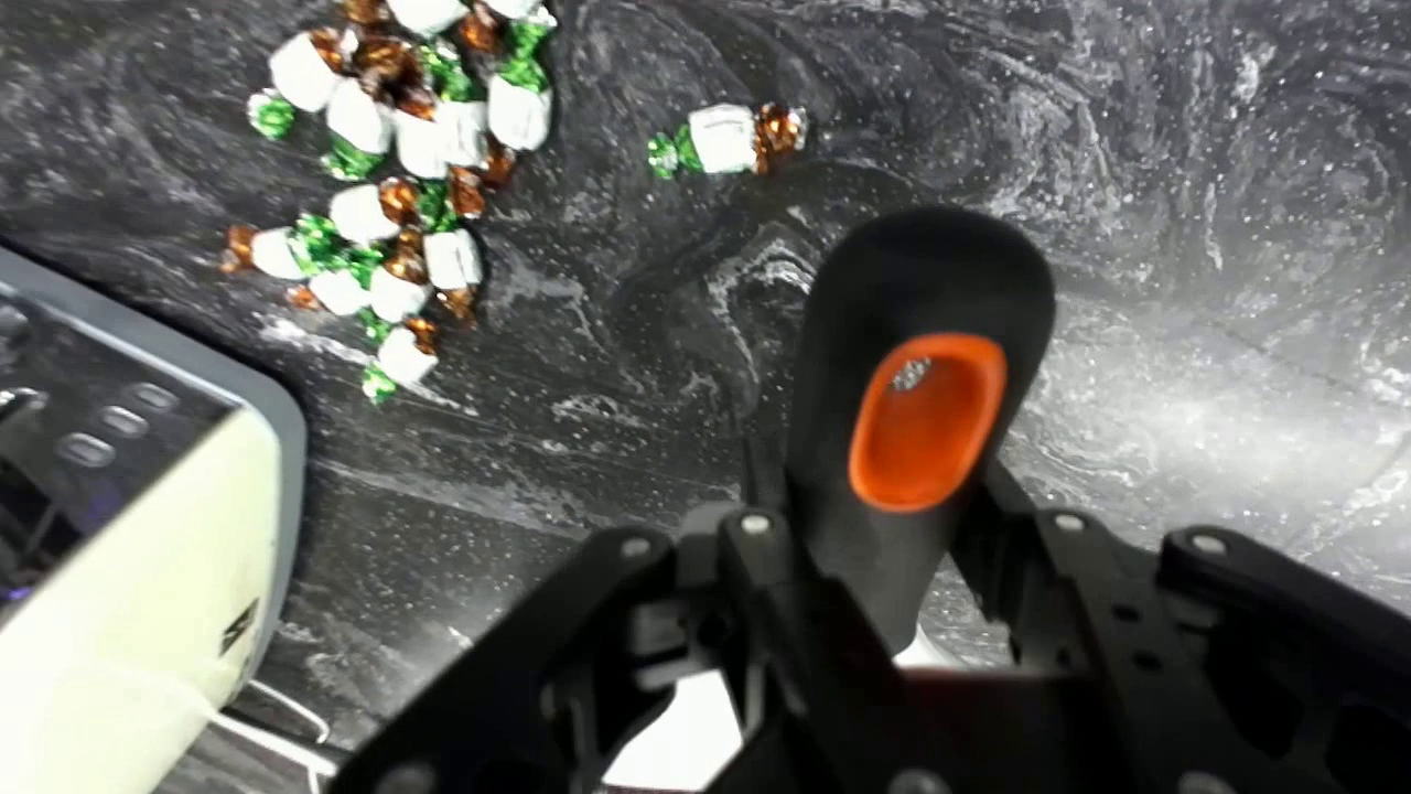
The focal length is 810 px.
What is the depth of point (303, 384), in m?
0.364
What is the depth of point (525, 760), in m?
0.082
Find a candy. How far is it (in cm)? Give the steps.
Pixel: (732, 139)
Opposite edges: (648, 143), (806, 135)
Size in the image = sqrt((806 - 648)**2 + (143 - 135)**2) = 158 px
True size ~ 5.4 cm
Depth = focal length * true size / size in the image = 810 * 5.4 / 158 = 27.7 cm
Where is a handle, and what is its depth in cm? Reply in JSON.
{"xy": [928, 318], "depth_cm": 11.7}
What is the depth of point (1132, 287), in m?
0.281
